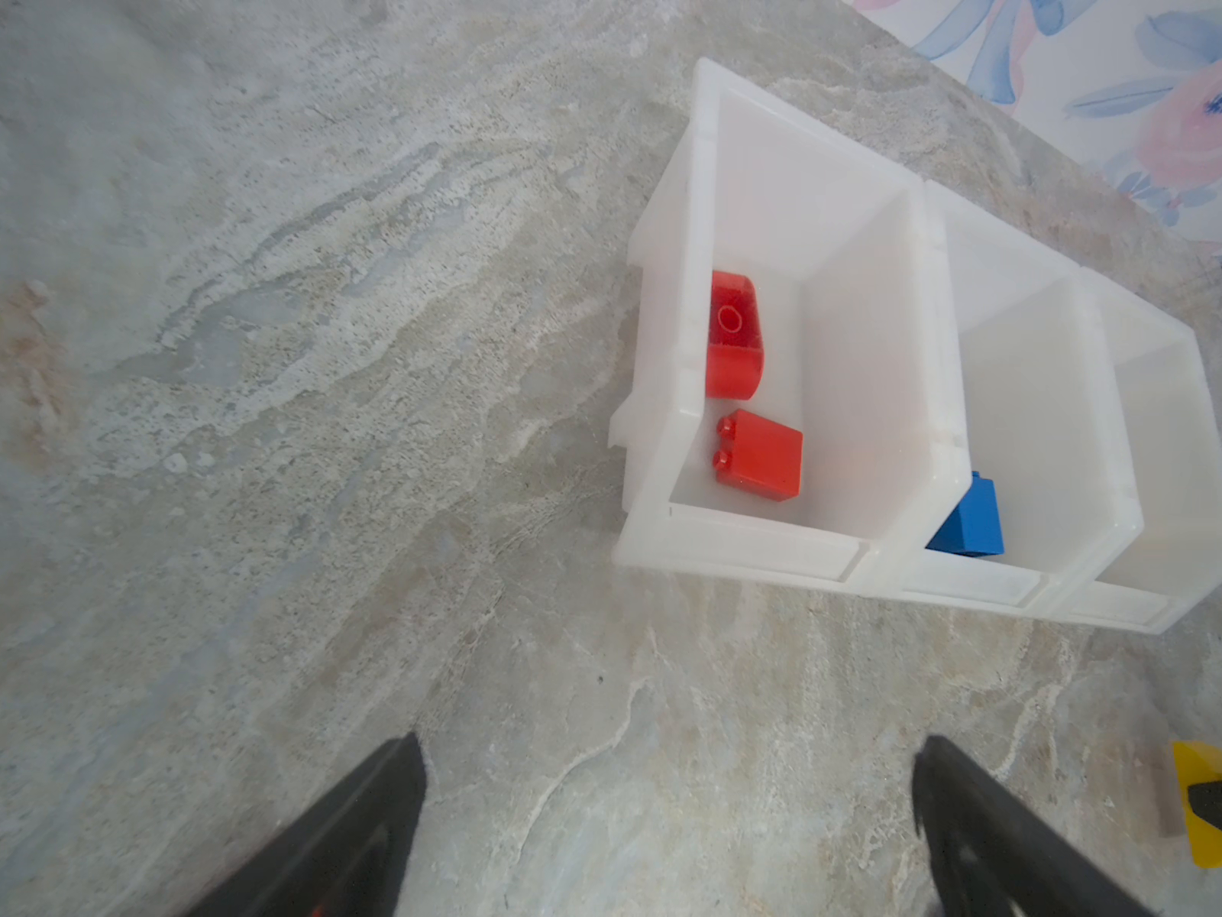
Input: Compared to 1 in, is the red lego at (x=758, y=460) wider?
Output: yes
Input: How far apart are the blue lego at (x=966, y=536) and the red lego at (x=758, y=460) in real space, point to point?
Output: approximately 4.7 in
